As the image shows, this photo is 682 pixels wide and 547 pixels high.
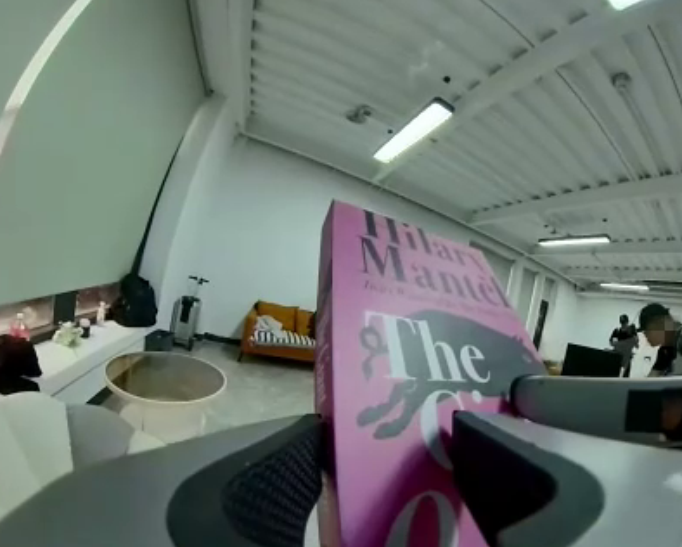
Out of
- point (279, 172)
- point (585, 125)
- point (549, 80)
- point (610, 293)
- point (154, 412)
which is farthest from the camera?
point (610, 293)

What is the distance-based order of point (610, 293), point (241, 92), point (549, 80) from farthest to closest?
point (610, 293) → point (241, 92) → point (549, 80)

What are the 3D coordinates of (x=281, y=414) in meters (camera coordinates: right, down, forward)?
(-0.496, 1.097, 1.908)

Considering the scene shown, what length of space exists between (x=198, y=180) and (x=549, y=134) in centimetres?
333.5

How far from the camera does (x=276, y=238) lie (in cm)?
342.0

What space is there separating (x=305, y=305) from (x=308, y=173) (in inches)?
70.63

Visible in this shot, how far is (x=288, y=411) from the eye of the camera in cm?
198.2

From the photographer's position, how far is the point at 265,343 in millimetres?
2786

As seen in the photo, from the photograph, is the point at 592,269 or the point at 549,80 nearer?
the point at 549,80

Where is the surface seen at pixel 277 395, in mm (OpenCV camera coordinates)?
(-592, 1086, 2228)

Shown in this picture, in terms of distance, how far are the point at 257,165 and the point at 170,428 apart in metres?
3.15

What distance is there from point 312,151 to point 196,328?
2.64 m

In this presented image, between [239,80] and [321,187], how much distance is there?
5.637 feet

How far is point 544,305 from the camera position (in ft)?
16.57

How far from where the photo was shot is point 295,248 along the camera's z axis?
3.49 meters

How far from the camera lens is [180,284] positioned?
8.975ft

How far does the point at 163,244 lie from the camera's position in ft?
7.17

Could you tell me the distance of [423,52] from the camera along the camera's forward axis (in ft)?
5.15

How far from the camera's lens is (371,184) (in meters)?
3.81

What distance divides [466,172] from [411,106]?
4.216 feet

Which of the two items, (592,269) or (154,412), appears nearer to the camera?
(154,412)

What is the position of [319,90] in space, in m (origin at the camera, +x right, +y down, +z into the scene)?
(-0.265, -1.820, 2.368)

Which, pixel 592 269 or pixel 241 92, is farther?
pixel 592 269
